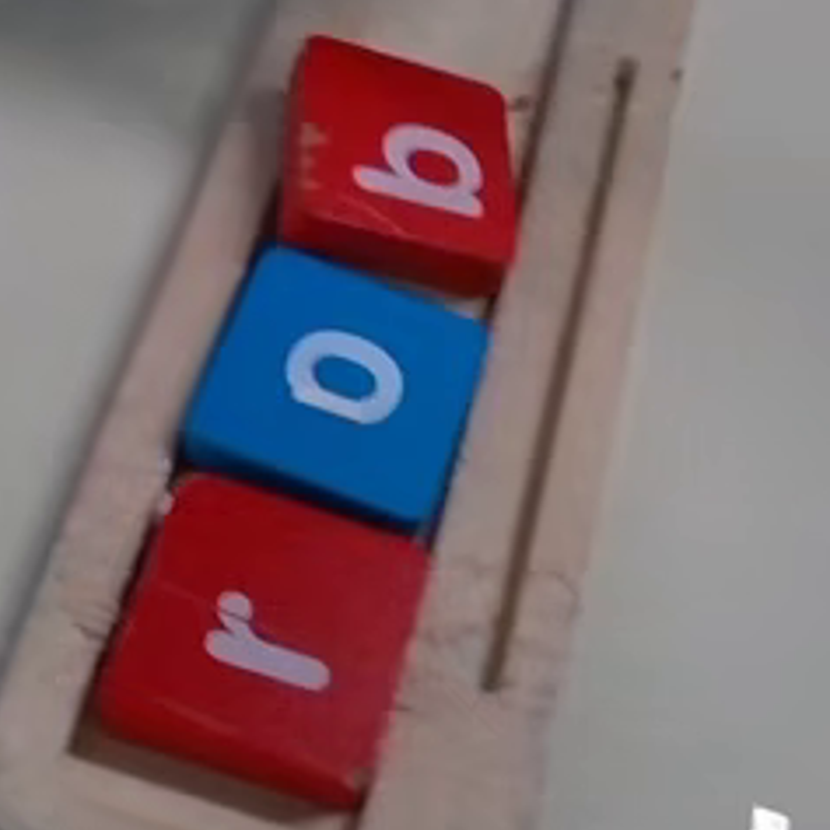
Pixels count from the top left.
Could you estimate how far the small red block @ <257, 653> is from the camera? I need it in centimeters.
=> 15.0 centimeters
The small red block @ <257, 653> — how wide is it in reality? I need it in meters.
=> 0.030 meters
